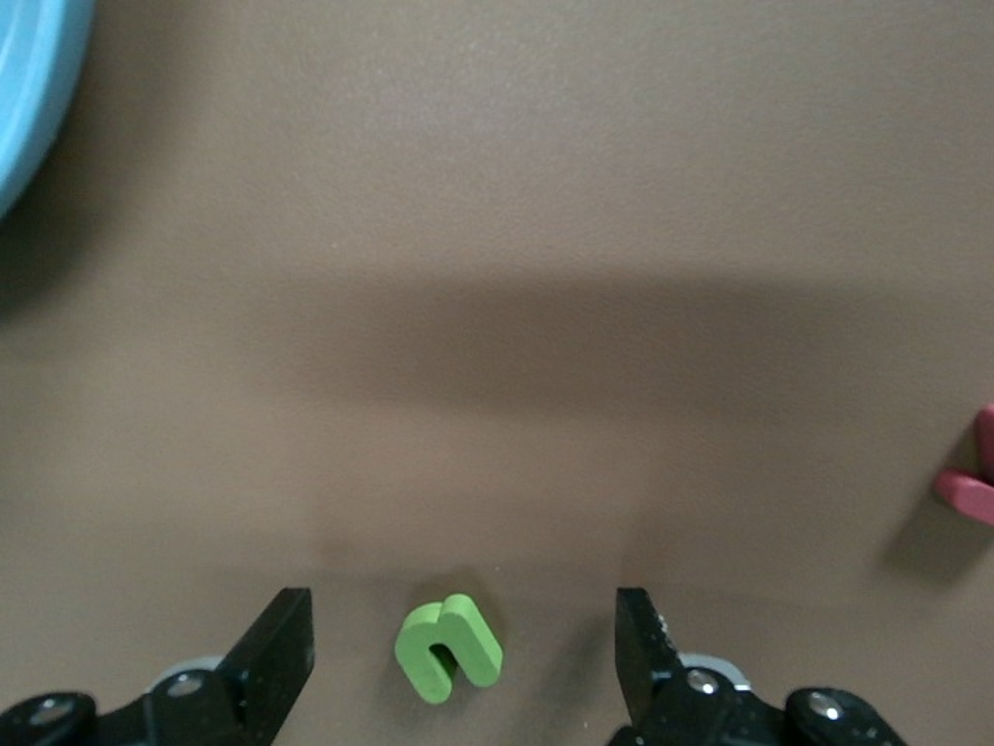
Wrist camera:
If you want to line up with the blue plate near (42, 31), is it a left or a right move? left
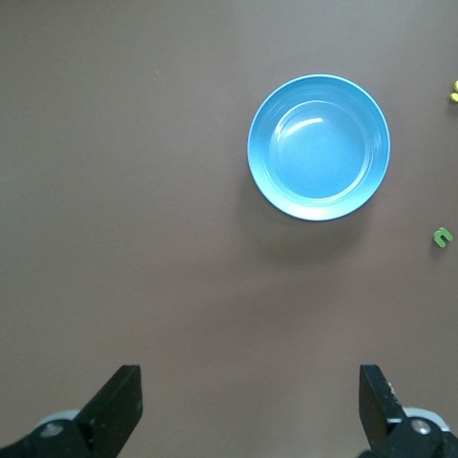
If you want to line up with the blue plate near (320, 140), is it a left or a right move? right
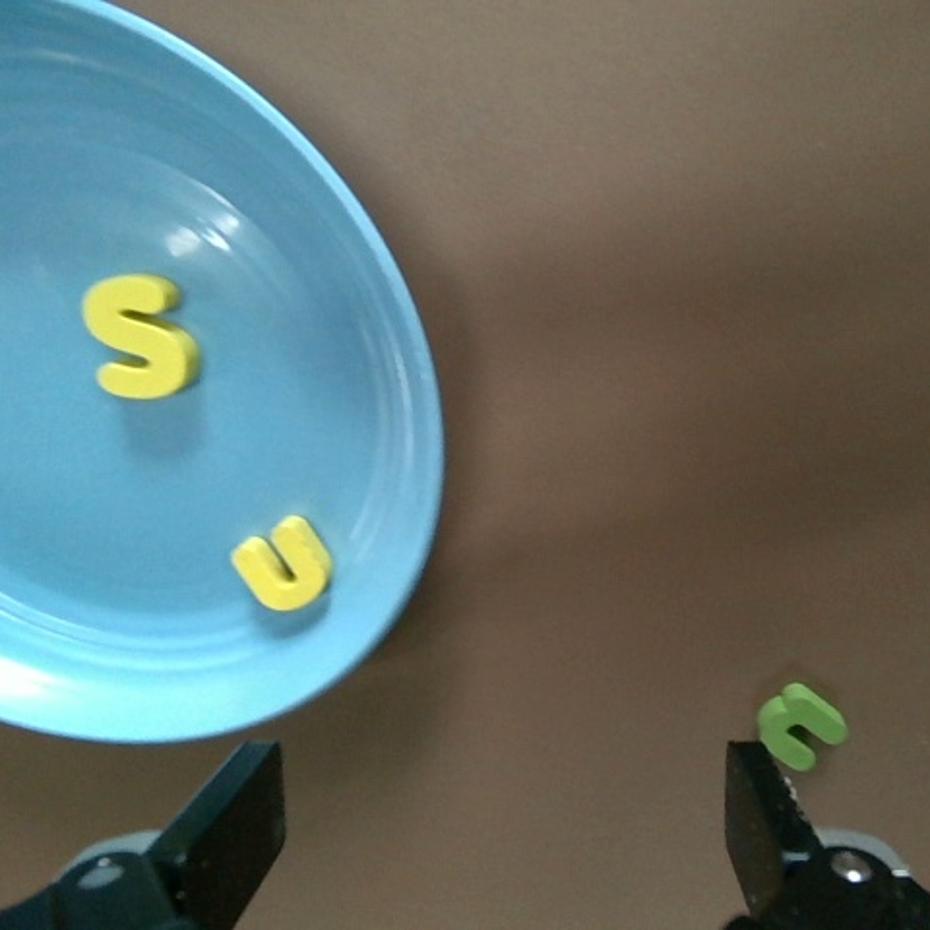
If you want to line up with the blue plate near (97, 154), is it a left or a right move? left
